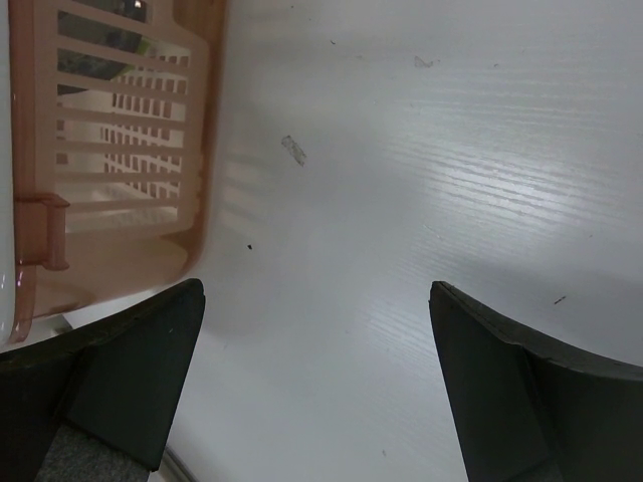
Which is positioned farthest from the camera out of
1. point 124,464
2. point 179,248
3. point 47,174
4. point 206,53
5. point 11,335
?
point 179,248

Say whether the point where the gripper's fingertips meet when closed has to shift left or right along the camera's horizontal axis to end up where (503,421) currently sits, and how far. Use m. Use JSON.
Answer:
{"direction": "right", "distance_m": 0.044}

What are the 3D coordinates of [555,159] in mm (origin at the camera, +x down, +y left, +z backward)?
(-38, -109, -190)

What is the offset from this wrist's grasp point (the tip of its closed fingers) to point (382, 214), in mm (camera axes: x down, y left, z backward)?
(-34, -39, -107)

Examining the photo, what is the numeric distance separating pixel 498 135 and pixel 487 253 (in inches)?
2.49

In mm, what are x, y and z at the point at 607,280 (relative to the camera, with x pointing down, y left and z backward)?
(20, -128, -180)

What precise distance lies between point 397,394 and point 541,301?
0.11 m

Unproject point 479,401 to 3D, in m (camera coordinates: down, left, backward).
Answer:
(0.041, -0.038, -0.099)

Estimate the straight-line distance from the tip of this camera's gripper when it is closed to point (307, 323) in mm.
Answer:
166

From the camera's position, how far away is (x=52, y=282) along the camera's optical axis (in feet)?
0.89

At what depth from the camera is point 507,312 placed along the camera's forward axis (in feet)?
0.69

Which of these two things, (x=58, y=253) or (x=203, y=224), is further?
(x=203, y=224)

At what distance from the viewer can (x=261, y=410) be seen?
35.5 centimetres

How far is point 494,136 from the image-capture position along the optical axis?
207 millimetres

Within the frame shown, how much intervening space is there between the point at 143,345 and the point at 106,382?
0.02m

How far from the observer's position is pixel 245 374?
367mm

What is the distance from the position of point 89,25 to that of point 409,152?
0.729ft

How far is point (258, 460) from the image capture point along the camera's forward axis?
0.36 m

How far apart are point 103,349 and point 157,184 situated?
0.27 meters

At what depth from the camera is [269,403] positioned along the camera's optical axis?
348 millimetres

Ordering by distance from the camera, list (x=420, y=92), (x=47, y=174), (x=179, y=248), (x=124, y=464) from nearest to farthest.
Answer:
(x=124, y=464) → (x=420, y=92) → (x=47, y=174) → (x=179, y=248)

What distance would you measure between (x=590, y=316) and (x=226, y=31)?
344 mm

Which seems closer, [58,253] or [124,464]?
[124,464]

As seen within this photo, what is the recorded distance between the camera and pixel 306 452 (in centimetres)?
32.1

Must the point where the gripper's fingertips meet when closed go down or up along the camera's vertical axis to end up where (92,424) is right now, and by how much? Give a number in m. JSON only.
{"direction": "down", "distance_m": 0.020}

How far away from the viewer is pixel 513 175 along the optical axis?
0.20 meters
